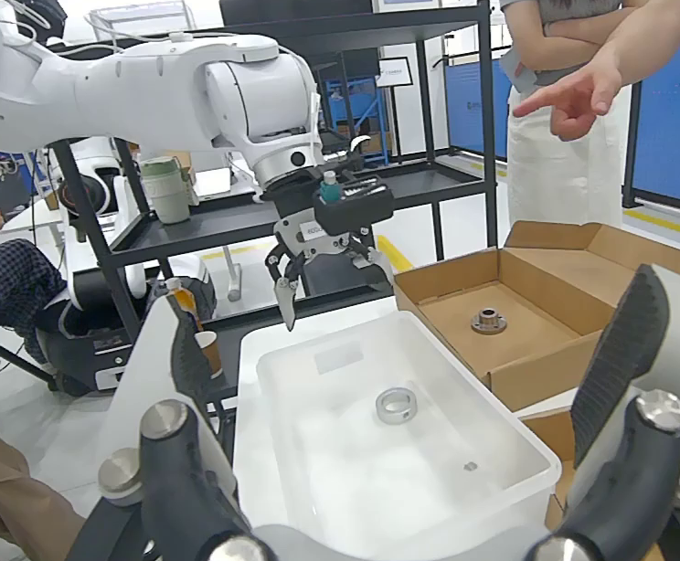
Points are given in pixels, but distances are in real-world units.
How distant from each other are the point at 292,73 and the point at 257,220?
1.721 feet

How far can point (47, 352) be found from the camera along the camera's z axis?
156.1cm

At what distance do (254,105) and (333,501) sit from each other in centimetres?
38.8

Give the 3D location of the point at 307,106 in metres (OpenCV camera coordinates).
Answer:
(-0.039, -0.179, 0.466)

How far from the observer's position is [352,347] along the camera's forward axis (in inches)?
21.89

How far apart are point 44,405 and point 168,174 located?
1146mm

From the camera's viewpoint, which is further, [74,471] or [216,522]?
[74,471]

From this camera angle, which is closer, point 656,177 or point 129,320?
point 129,320

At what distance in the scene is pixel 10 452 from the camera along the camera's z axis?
92.4 cm

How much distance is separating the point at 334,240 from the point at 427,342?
15.8cm

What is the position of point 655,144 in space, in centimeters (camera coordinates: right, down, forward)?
(195.1, -82.1, 239.0)

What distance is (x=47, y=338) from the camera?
5.033ft

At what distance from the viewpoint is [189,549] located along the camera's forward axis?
0.07m

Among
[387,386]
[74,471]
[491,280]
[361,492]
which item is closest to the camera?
[361,492]

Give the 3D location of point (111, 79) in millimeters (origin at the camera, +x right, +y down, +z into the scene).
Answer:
(-229, -198, 458)

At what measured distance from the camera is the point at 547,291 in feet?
2.11

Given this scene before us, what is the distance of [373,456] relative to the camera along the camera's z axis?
1.538 ft

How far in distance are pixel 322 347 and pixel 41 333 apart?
1349 mm

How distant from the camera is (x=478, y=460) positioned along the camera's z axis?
427mm

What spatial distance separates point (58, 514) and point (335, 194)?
0.92 metres

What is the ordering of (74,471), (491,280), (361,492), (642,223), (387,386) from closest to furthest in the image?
1. (361,492)
2. (387,386)
3. (491,280)
4. (74,471)
5. (642,223)

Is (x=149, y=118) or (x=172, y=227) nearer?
(x=149, y=118)

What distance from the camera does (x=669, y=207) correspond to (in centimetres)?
254.5
